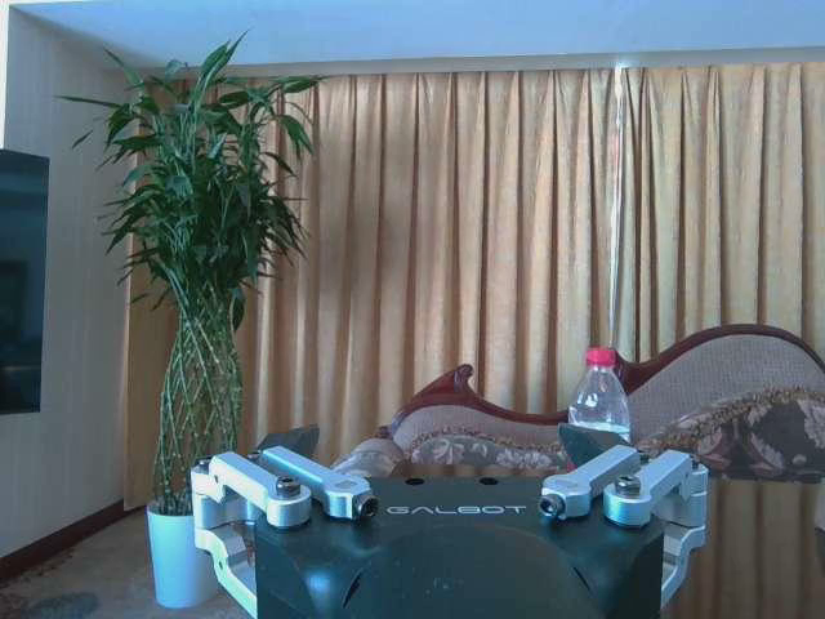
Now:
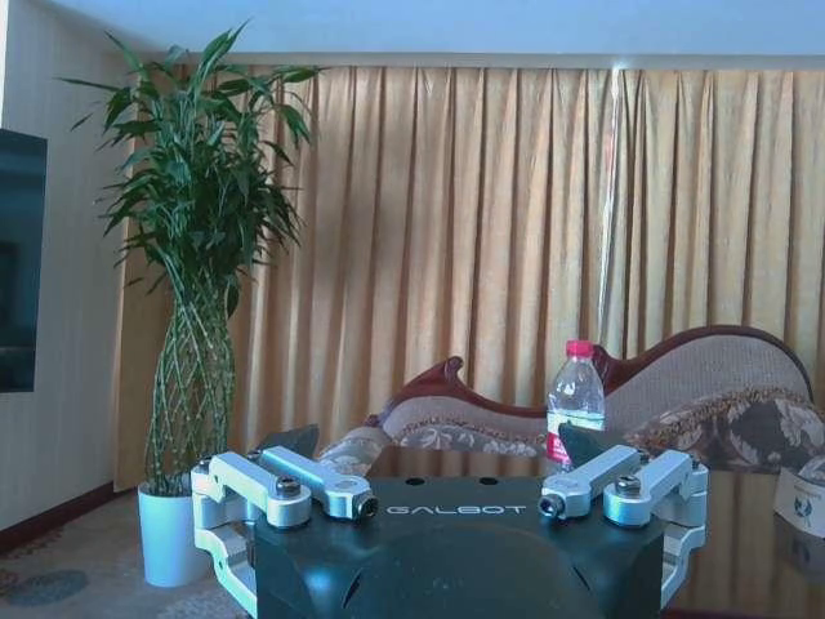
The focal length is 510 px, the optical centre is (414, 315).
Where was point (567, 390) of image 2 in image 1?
[589, 401]
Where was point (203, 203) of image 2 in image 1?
[205, 216]
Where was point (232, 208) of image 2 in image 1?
[235, 220]
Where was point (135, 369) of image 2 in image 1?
[143, 385]
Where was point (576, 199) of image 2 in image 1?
[583, 200]
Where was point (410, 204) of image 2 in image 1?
[414, 211]
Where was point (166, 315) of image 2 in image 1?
[172, 330]
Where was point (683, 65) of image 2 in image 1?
[688, 60]
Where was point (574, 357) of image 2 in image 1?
[595, 367]
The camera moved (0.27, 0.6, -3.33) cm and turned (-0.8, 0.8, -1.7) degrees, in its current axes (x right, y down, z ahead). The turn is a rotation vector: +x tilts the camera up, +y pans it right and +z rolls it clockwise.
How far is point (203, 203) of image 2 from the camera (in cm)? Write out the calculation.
In image 1: (205, 216)
Lens distortion: small
With the camera's turn undone = (205, 216) rotated by (0.8, -0.8, 1.7) degrees = (199, 202)
Parallax in x = 199 - 203 = -4 px, too small to triangulate
Depth by eye: about 186.4 cm
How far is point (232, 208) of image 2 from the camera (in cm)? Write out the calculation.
In image 1: (235, 220)
Lens distortion: small
With the camera's turn undone = (235, 220) rotated by (0.8, -0.8, 1.7) degrees = (229, 207)
Parallax in x = 229 - 232 = -3 px, too small to triangulate
Depth by eye: about 190.3 cm
